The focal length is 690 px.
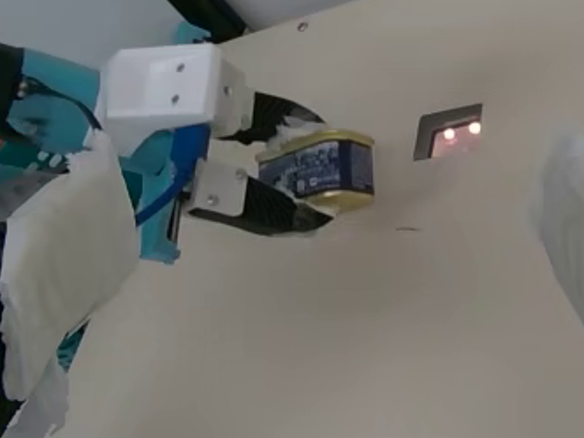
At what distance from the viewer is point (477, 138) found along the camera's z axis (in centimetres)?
56.6

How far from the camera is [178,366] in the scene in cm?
64.5

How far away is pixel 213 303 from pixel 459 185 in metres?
0.256

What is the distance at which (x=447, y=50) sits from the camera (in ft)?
2.110

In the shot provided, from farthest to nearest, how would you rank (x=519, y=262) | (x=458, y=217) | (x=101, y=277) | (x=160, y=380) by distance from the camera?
(x=160, y=380)
(x=458, y=217)
(x=519, y=262)
(x=101, y=277)

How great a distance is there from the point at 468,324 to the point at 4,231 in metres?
0.427

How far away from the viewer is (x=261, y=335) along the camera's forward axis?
0.603m

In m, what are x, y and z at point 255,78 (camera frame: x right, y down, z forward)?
(-0.041, -0.166, 0.816)

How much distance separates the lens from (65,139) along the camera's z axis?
0.445 m

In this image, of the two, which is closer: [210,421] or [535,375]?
[535,375]

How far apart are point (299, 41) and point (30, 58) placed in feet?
1.367

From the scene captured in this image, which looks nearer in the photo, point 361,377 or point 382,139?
point 361,377

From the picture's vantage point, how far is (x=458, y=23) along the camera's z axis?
65.2 cm

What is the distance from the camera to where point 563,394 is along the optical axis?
42.0 centimetres

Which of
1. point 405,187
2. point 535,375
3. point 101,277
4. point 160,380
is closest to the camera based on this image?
point 101,277

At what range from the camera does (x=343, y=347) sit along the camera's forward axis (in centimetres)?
54.2

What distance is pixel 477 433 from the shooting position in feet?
1.453

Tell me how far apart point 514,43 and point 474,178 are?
0.144 m

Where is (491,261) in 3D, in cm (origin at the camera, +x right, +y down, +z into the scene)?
(14.8, 3.1, 50.0)

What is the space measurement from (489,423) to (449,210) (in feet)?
0.574

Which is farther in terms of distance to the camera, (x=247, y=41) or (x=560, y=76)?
(x=247, y=41)

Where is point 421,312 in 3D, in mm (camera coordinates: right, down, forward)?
(98, 70, 515)

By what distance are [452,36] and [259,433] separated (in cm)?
39.9
